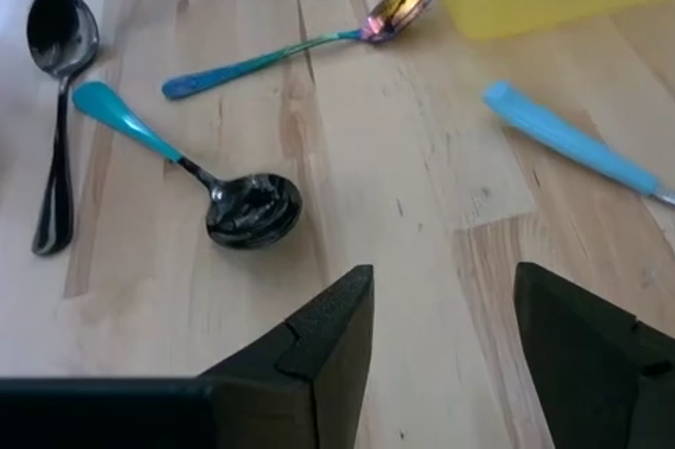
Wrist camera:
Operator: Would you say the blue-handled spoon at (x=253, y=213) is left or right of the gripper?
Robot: Left
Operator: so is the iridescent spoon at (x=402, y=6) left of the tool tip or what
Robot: Yes
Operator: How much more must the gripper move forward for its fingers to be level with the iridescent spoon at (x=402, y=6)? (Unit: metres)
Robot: Around 0.189 metres
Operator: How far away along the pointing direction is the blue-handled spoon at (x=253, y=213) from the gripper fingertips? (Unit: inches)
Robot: Around 3.3 inches
